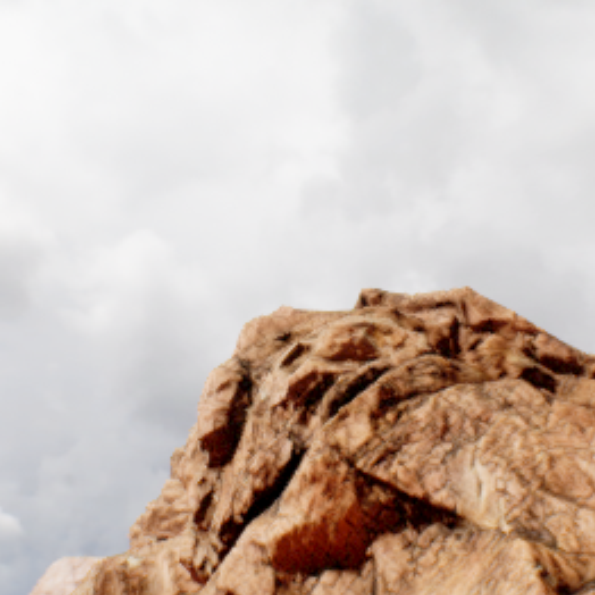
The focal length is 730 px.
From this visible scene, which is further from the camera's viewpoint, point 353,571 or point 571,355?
point 571,355

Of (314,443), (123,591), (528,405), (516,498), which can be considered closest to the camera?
(516,498)

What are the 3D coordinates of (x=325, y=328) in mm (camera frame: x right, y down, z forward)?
(1164, 1435, 31517)

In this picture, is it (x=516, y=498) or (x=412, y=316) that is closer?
(x=516, y=498)

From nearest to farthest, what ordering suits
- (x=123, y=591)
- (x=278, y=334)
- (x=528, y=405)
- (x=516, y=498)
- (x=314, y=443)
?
1. (x=516, y=498)
2. (x=314, y=443)
3. (x=528, y=405)
4. (x=278, y=334)
5. (x=123, y=591)

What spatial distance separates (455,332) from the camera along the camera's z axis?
3504 centimetres

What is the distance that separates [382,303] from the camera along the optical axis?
37.7m

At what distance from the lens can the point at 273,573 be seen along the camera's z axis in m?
24.8

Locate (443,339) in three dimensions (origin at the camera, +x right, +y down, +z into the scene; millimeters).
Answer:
(6784, 2083, 34542)

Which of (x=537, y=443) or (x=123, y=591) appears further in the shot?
(x=123, y=591)

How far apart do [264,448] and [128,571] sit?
1598 cm

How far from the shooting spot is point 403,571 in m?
24.4

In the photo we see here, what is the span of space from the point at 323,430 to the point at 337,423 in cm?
61

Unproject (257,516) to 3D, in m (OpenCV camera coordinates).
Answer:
(-1.52, 8.13, 27.57)

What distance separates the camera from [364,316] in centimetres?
3465

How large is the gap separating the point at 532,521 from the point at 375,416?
6311 mm

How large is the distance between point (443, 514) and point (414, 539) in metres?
1.29

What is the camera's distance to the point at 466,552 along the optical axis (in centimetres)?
2412

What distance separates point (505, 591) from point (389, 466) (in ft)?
18.5

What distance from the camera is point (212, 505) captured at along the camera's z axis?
29.6 metres

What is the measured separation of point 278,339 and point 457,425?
32.6ft

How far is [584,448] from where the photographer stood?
26.8m

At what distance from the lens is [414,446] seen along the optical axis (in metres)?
26.6
